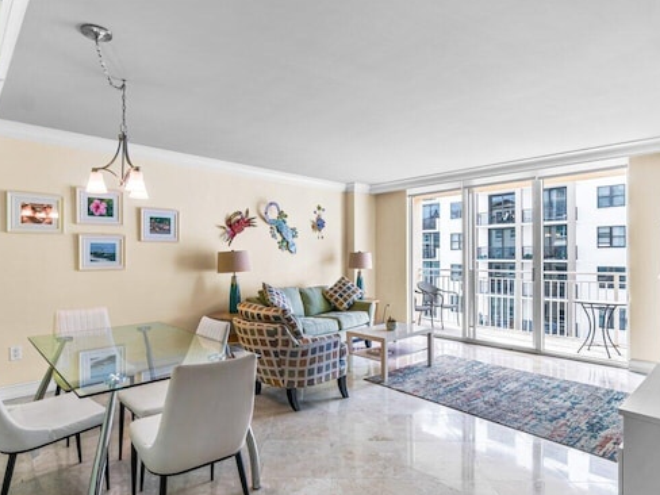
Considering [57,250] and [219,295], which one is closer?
[57,250]

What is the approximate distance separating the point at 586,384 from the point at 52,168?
5601mm

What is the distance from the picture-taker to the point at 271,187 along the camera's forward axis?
218 inches

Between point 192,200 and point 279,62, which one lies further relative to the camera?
point 192,200

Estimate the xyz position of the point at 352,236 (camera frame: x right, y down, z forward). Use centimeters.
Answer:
(35, -19, 658)

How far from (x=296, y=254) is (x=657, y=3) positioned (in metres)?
4.59

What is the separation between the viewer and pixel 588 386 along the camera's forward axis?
3965 millimetres

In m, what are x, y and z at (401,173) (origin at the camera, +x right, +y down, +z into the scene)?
(1.01, -1.07, 5.80)

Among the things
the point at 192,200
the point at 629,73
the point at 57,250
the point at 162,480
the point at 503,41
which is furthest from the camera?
the point at 192,200

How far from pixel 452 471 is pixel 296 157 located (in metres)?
3.60

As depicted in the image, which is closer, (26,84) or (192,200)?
(26,84)

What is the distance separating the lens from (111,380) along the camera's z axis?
6.15 feet

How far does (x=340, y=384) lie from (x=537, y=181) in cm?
374

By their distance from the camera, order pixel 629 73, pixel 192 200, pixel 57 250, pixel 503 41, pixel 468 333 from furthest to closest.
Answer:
1. pixel 468 333
2. pixel 192 200
3. pixel 57 250
4. pixel 629 73
5. pixel 503 41

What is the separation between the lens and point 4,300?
3281 millimetres

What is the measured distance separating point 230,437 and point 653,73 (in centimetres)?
334

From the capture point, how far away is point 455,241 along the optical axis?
6.65m

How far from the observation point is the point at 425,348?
4.97 metres

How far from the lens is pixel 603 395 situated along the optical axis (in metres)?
3.70

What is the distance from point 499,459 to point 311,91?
9.14 ft

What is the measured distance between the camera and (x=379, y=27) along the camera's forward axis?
6.78 ft

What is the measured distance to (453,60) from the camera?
7.99 feet

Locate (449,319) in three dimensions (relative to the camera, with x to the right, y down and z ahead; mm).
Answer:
(2114, 1300, 7107)
